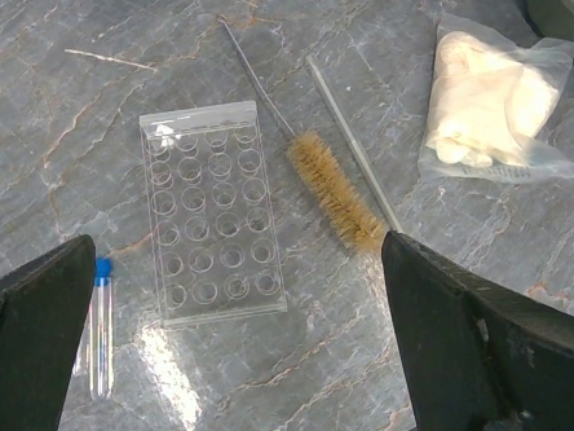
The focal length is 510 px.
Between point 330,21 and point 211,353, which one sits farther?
point 330,21

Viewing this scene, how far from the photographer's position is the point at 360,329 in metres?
0.34

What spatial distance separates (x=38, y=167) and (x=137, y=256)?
0.309 feet

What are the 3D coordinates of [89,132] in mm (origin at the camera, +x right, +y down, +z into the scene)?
(-138, -58, 341)

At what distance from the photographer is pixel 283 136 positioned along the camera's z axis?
353mm

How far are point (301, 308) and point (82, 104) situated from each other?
0.681ft

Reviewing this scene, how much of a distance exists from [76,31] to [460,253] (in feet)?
1.03

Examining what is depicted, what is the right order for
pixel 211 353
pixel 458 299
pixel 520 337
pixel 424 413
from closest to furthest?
pixel 520 337, pixel 458 299, pixel 424 413, pixel 211 353

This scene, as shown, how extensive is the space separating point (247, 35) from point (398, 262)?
274 mm

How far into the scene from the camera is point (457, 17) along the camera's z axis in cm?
36.8

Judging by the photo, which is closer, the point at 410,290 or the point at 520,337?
the point at 520,337

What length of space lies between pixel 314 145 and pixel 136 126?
0.410 ft

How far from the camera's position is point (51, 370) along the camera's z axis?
11.3 cm

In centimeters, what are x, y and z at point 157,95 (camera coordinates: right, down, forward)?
(-9.3, -8.6, 35.0)

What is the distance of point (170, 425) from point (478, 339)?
0.27 m

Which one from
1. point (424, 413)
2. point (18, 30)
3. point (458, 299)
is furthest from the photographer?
point (18, 30)

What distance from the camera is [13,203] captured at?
0.33 metres

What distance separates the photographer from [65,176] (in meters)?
0.34

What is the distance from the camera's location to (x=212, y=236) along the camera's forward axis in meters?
0.34

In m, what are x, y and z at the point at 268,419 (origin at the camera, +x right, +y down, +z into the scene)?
(-0.012, 0.127, 0.323)

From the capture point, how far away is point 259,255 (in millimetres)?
336

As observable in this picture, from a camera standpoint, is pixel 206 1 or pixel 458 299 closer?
pixel 458 299

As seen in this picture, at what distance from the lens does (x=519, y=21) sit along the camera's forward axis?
0.39 m
